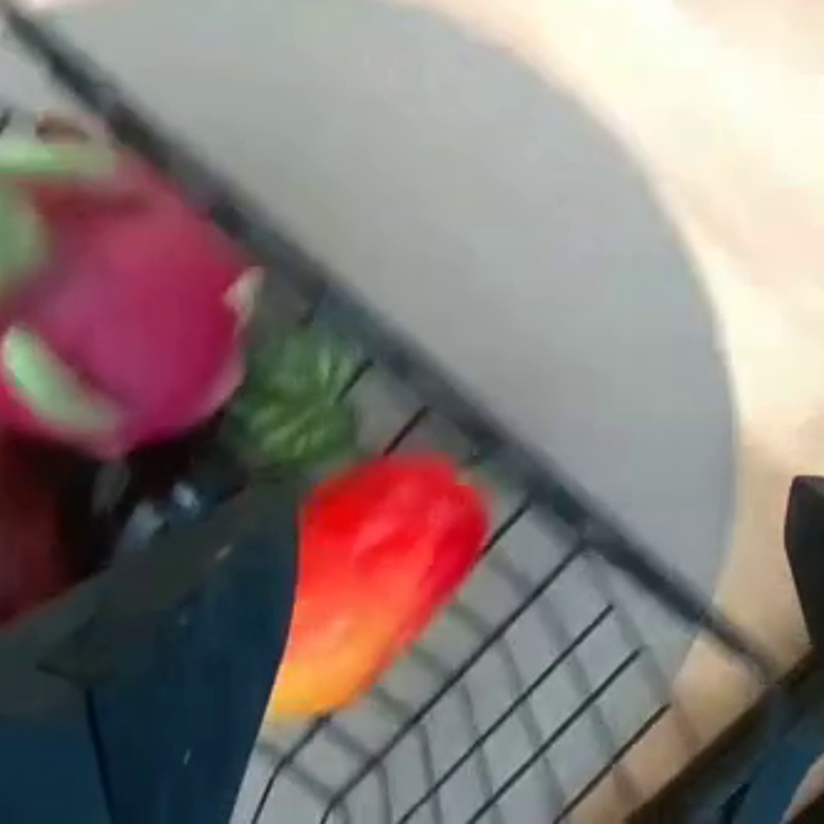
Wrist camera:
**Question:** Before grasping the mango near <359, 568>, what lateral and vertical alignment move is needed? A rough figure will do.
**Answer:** left 47 mm, then down 100 mm

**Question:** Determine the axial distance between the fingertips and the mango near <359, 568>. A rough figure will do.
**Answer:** 133 mm

